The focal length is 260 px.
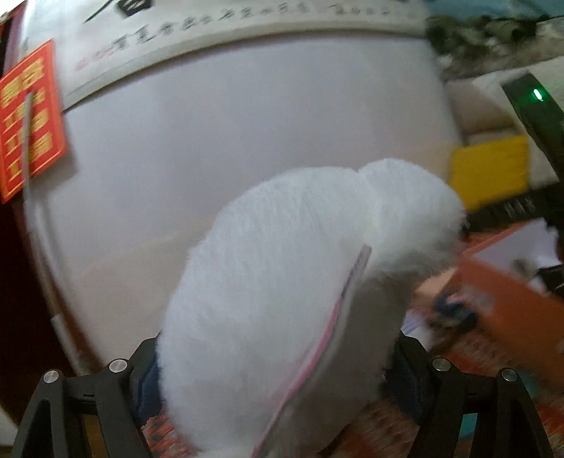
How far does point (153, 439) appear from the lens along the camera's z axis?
347 mm

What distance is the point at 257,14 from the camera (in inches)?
24.28

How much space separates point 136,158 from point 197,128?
17.9 centimetres

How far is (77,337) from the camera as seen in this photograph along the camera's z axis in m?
0.584

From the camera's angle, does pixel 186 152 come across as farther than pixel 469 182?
No

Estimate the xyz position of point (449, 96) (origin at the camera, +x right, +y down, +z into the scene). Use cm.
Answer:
(70.5, -62.6, 85.2)

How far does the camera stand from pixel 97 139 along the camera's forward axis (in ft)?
1.810

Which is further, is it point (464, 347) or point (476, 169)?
point (476, 169)

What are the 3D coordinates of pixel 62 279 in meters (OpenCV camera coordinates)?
(-0.634, 0.106, 0.557)

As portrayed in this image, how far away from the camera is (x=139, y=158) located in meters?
0.596

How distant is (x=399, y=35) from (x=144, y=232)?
1.202 m

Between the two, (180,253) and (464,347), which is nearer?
(464,347)

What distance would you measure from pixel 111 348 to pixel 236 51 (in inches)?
37.31

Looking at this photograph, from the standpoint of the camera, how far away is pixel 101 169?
567 millimetres

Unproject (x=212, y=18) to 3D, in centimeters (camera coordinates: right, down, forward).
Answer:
(-22.4, -69.3, 58.3)

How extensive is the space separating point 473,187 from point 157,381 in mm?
1053

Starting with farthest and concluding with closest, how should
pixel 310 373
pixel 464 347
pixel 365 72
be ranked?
pixel 365 72, pixel 464 347, pixel 310 373

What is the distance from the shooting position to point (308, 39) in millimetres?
678

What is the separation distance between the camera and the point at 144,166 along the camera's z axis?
60.3 centimetres

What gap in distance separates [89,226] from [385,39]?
3.941ft

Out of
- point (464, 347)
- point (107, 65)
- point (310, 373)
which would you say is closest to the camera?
point (310, 373)

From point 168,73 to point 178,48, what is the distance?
0.094 meters

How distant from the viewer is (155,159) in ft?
1.999
